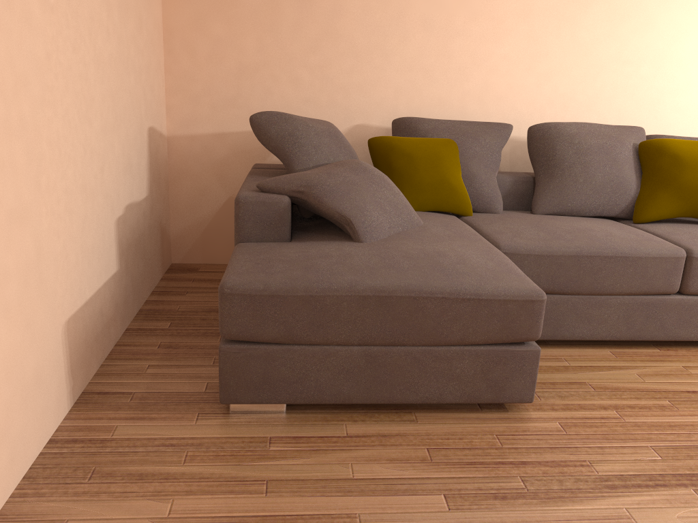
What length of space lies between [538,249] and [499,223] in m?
0.44

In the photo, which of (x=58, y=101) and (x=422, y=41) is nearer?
(x=58, y=101)

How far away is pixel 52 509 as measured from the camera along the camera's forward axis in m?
1.81

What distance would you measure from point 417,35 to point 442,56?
0.22 meters

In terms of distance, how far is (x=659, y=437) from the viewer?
7.72 feet

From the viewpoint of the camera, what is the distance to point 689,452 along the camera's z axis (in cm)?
226

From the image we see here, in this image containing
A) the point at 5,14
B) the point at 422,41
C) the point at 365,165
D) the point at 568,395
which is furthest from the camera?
the point at 422,41

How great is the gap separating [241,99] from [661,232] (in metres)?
2.71

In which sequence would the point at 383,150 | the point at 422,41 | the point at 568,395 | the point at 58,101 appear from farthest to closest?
the point at 422,41 → the point at 383,150 → the point at 568,395 → the point at 58,101

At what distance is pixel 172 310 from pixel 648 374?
2.50 meters

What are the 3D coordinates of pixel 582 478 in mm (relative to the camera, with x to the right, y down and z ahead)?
(802, 746, 2077)

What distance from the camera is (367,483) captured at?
200 centimetres

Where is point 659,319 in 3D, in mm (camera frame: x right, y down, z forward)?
(1606, 301, 3126)

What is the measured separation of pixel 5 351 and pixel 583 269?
251 cm

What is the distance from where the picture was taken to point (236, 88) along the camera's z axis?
401 cm

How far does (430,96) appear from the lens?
4132mm

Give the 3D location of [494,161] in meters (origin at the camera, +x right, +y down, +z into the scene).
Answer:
(0.91, -0.63, 3.78)

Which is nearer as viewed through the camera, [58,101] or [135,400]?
[58,101]

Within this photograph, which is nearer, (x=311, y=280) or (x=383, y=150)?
(x=311, y=280)

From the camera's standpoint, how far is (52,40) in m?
2.12

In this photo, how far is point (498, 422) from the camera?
2408 millimetres

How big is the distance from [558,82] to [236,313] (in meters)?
3.05

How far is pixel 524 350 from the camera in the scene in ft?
7.84
